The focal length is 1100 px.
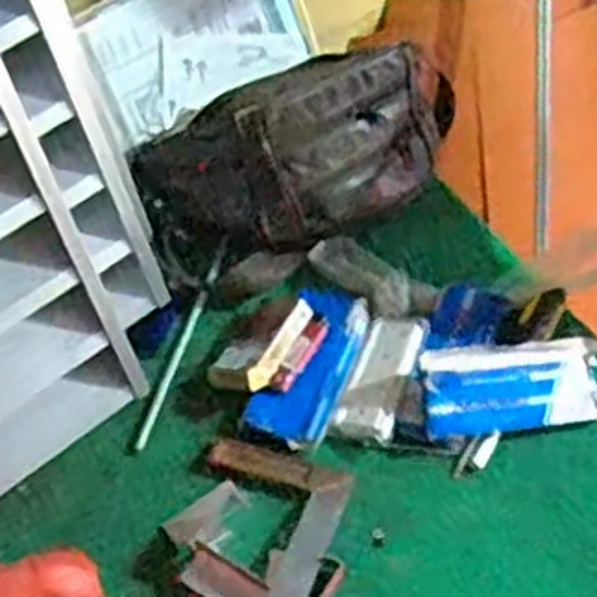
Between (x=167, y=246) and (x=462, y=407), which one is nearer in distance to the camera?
(x=462, y=407)

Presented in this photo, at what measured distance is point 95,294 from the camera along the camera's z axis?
2.652 feet

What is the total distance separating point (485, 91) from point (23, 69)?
0.669 meters

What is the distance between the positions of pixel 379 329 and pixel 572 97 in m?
0.631

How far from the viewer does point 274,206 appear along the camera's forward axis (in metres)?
0.919

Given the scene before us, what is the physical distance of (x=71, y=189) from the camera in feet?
2.695

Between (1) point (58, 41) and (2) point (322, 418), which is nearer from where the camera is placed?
(1) point (58, 41)

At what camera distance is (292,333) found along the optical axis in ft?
2.896

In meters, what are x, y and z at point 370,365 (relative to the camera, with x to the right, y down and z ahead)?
(0.058, 0.054, 0.881)

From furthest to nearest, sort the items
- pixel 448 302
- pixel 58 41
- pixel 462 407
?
pixel 448 302, pixel 462 407, pixel 58 41

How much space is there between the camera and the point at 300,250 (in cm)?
94.6

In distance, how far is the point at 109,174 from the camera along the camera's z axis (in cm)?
82.6

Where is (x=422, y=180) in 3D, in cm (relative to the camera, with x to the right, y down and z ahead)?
(11.1, -10.5, 98.8)

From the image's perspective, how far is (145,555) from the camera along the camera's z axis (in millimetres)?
815

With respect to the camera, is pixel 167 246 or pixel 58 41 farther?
pixel 167 246

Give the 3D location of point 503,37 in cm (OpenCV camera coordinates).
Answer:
(23.1, -29.1, 125.7)

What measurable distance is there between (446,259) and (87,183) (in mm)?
334

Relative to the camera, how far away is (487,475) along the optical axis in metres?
0.835

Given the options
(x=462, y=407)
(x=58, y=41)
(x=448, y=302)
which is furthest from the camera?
(x=448, y=302)

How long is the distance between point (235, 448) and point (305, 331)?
0.364 ft

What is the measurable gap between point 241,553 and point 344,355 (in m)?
0.189

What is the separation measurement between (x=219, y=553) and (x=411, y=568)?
0.143 metres

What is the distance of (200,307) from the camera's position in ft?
3.111
